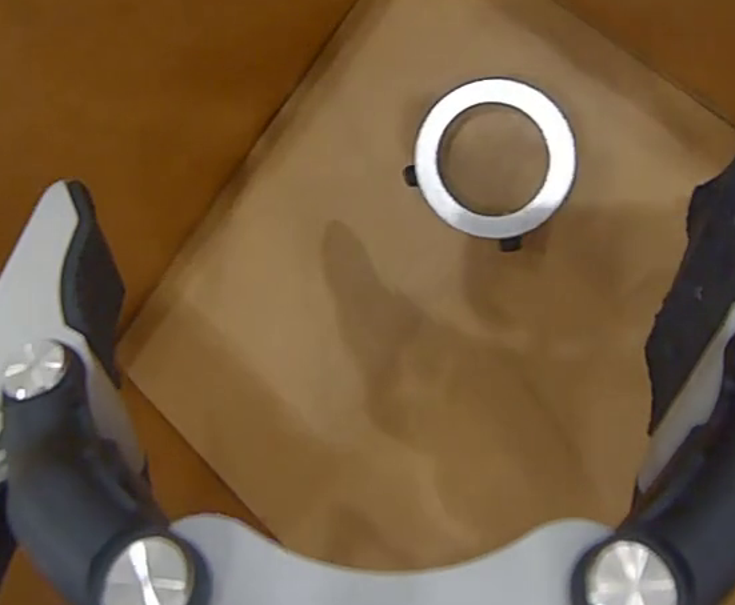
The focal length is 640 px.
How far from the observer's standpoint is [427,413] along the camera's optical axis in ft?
0.756

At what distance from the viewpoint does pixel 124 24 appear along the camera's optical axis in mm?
139

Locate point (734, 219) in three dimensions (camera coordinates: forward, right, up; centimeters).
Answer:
(9.0, 5.4, 1.1)

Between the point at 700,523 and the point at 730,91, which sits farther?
the point at 730,91

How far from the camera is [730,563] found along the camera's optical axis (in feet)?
0.221

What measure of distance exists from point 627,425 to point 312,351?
110 millimetres

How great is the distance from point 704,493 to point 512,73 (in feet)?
0.510

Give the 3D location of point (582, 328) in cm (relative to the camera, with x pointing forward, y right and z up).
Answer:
(20.4, 6.6, -0.9)

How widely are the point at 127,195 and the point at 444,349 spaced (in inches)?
4.48

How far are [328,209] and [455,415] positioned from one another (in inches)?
3.27

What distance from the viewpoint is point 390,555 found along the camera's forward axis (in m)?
0.248

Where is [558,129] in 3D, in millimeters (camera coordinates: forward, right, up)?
(179, 55, 50)

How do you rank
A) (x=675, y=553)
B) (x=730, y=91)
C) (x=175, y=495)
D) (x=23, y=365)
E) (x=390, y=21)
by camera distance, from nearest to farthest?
(x=675, y=553), (x=23, y=365), (x=730, y=91), (x=390, y=21), (x=175, y=495)

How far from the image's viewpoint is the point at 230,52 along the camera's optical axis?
178 mm

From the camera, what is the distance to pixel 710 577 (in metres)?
0.067

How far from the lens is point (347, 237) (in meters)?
0.229

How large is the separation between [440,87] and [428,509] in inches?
5.73

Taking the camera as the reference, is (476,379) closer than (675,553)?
No

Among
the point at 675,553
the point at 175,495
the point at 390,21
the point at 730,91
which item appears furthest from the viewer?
the point at 175,495

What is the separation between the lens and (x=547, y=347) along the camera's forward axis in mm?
210

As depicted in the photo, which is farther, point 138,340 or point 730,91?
point 138,340

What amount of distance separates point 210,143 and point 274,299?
0.212 feet

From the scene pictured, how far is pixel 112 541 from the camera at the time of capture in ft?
0.233
